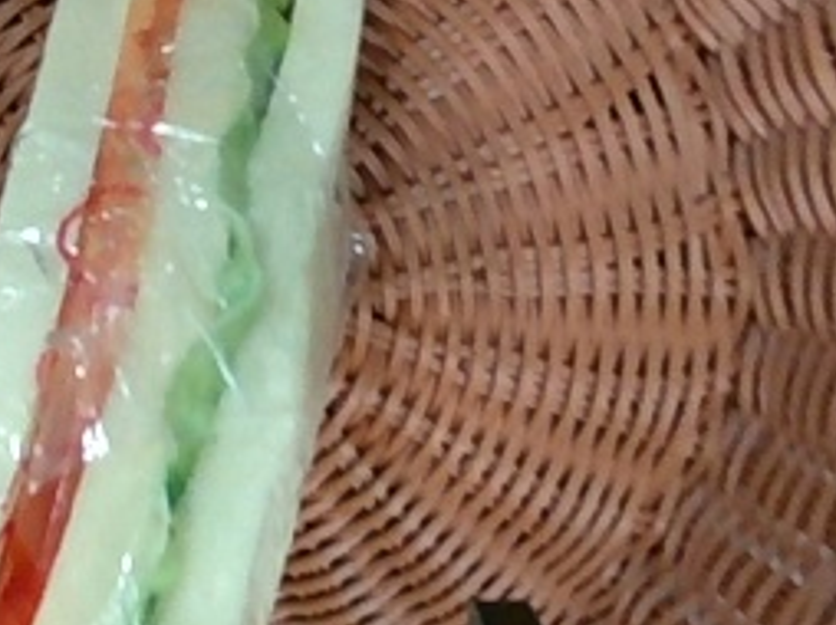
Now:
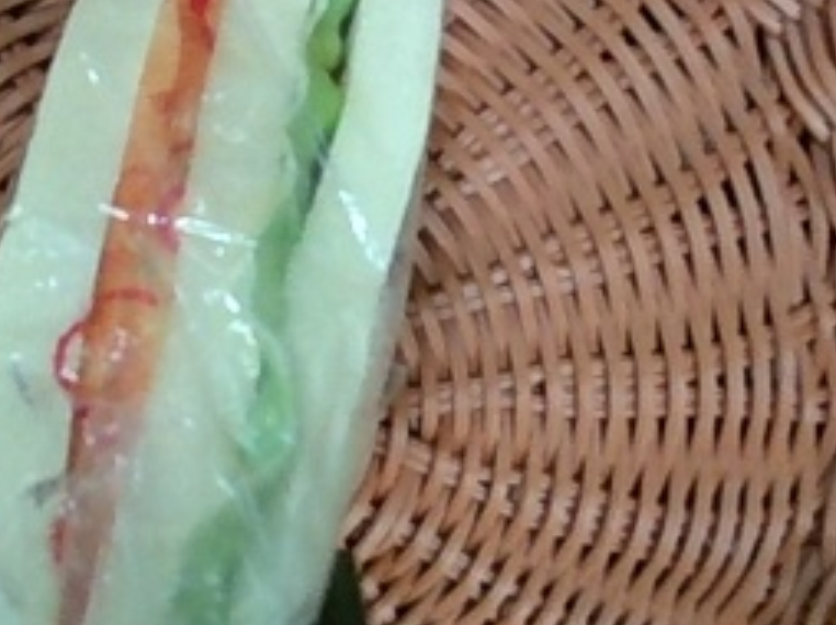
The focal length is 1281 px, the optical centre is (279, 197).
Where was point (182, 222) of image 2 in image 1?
[160, 127]
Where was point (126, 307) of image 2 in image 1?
[116, 198]
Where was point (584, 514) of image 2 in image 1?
[526, 381]
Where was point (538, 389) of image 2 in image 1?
[479, 274]
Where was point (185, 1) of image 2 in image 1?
out of view
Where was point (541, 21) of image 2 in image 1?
out of view
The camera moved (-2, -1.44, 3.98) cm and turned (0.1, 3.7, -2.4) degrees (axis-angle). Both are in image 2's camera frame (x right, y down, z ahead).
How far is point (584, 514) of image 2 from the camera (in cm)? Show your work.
Match in image 1: (526, 381)
Lens distortion: small
With the camera's turn undone = (526, 381) rotated by (-0.1, -3.7, 2.4) degrees = (433, 390)
Parallax in x = 433 - 584 = -151 px
Pixels from centre = 433 - 279 = 154 px
Depth = (focal length * move right - pixels from centre * move ahead) / parallax = (1281 * (-2) - 154 * 3.98) / (-151) = (-2562 - 612.92) / (-151) = -3174.92 / (-151) = 21.0 cm
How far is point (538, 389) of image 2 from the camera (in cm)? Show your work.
Match in image 1: (479, 274)
Lens distortion: small
With the camera's turn undone = (479, 274) rotated by (-0.1, -3.7, 2.4) degrees = (392, 282)
Parallax in x = 392 - 538 = -146 px
Pixels from centre = 392 - 279 = 113 px
Depth = (focal length * move right - pixels from centre * move ahead) / parallax = (1281 * (-2) - 113 * 3.98) / (-146) = (-2562 - 449.74) / (-146) = -3011.74 / (-146) = 20.6 cm
